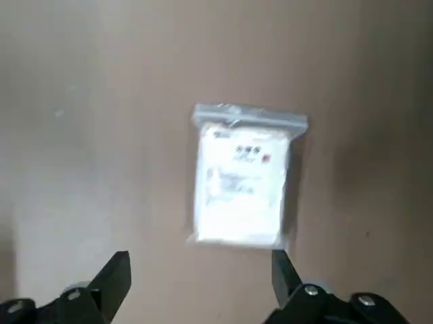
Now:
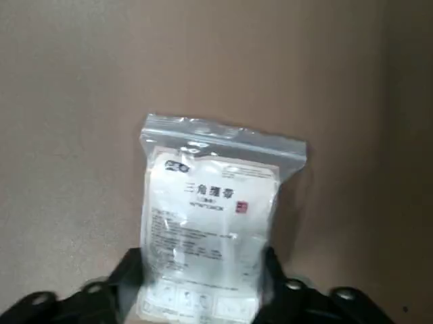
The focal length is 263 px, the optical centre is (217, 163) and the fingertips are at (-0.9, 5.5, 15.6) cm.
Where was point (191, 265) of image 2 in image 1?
[234, 199]
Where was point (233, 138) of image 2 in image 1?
[257, 115]
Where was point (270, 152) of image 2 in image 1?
[283, 123]
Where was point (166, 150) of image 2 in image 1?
[213, 125]
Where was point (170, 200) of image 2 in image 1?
[218, 157]
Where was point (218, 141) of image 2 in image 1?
[247, 117]
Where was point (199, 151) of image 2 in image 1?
[235, 124]
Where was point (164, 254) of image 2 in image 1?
[215, 193]
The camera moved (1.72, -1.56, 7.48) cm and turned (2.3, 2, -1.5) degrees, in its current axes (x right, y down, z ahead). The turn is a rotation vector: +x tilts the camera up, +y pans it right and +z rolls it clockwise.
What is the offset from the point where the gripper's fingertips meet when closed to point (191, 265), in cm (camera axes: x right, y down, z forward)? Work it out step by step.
In image 1: (234, 199)
Lens distortion: small
With the camera's turn undone = (234, 199) rotated by (-2.3, -2, 1.5) degrees = (224, 210)
Disparity in y = 210 - 265 = -55 px
Pixels from centre = 210 - 163 = 47 px
Depth = (focal length × move down - pixels from centre × move ahead) / disparity = (263 × (-1.56) - 47 × 7.48) / (-55) = (-410.28 - 351.56) / (-55) = -761.84 / (-55) = 13.9 cm
Right of the camera = (x - centre x) × depth / focal length = (191 - 217) × 13.9 / 263 = -1.4 cm
Down from the camera = (y - centre y) × depth / focal length = (265 - 163) × 13.9 / 263 = 5.4 cm
Offset = (right, down, depth) - fingertips = (-1.4, 5.4, 13.9) - (-0.9, 5.5, 15.6) = (-0.5, -0.1, -1.7) cm
Between the fingers? yes
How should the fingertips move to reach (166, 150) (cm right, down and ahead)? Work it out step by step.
In image 1: (213, 125)
Lens distortion: small
With the camera's turn undone = (213, 125) rotated by (-2.3, -2, 1.5) degrees = (205, 135)
Disparity in x = 205 - 166 = 39 px
Pixels from centre = 205 - 217 = -12 px
Depth = (focal length × move right - pixels from centre × move ahead) / disparity = (263 × 1.72 - (-12) × 7.48) / 39 = (452.36 - (-89.76)) / 39 = 542.12 / 39 = 13.9 cm
Right of the camera = (x - centre x) × depth / focal length = (166 - 217) × 13.9 / 263 = -2.7 cm
Down from the camera = (y - centre y) × depth / focal length = (150 - 163) × 13.9 / 263 = -0.7 cm
Offset = (right, down, depth) - fingertips = (-2.7, -0.7, 13.9) - (-0.9, 5.5, 15.6) = (-1.8, -6.2, -1.7) cm
Between the fingers? no
